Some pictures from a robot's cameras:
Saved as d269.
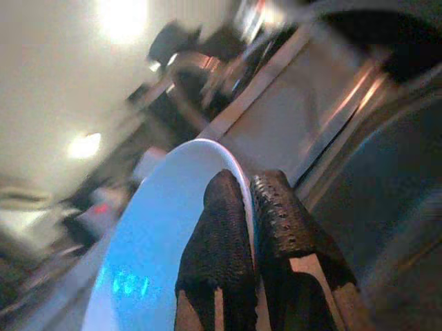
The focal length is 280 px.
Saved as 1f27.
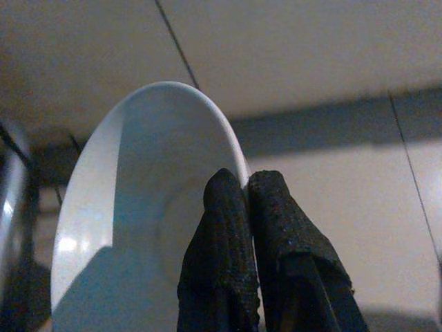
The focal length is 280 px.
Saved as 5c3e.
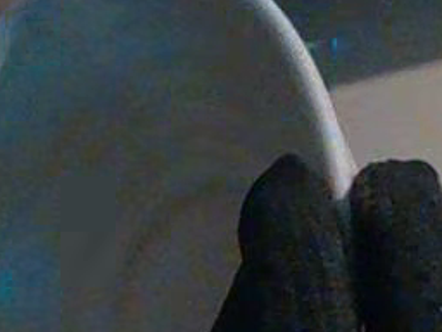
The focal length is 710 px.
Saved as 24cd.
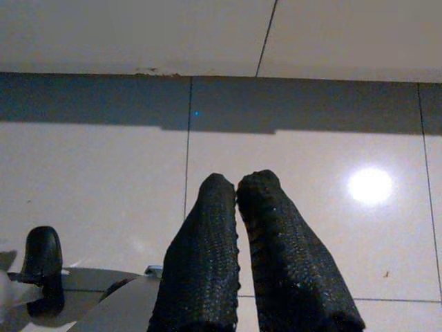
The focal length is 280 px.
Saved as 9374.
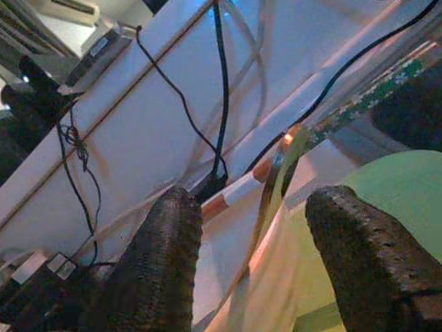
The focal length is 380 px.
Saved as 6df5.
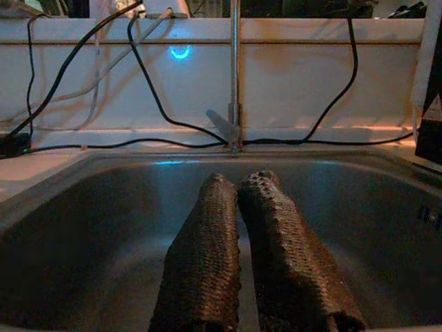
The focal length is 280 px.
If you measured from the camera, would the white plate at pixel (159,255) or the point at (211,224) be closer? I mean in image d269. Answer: The point at (211,224) is nearer.
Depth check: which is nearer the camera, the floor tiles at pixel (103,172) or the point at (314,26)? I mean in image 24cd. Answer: The point at (314,26) is closer.
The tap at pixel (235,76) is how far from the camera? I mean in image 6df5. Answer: Somewhere near 48.8 centimeters.
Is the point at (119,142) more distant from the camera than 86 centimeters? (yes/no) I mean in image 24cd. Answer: no
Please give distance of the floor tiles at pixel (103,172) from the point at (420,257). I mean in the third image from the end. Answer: I'd say 74.3 centimeters.
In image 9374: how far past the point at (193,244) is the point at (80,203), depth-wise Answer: Depth difference is 48.0 centimeters.
